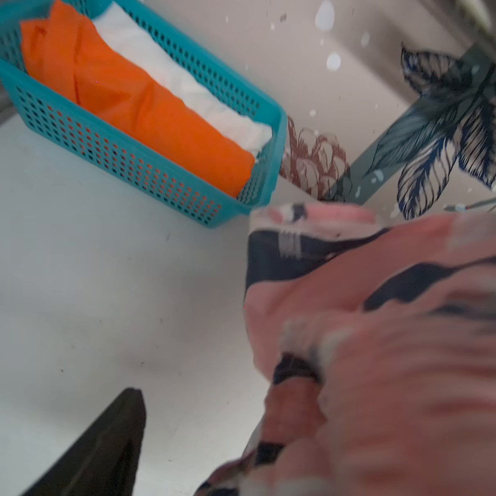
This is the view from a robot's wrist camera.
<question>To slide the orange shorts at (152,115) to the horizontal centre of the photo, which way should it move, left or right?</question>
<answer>Right.</answer>
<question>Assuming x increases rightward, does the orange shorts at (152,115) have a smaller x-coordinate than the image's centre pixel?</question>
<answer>Yes.</answer>
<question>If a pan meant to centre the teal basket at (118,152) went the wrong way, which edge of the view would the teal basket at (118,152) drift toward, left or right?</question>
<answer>Left.</answer>
